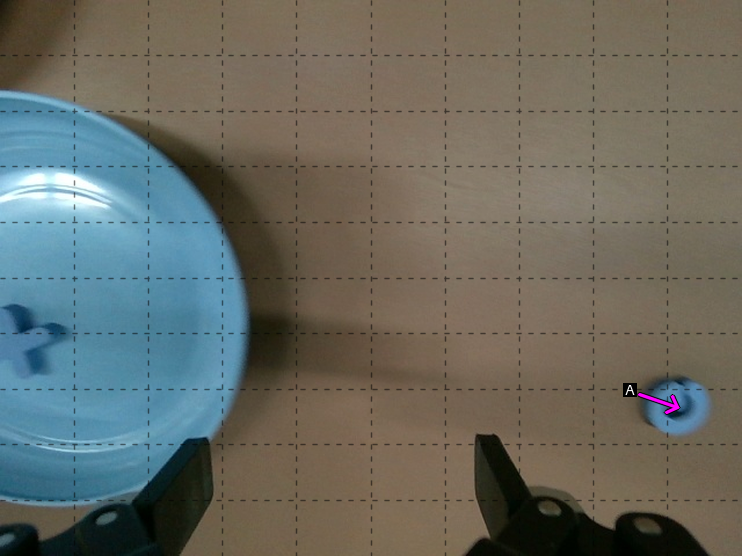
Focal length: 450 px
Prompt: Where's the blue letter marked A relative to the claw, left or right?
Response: right

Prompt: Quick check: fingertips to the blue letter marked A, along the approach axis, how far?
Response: 77 millimeters

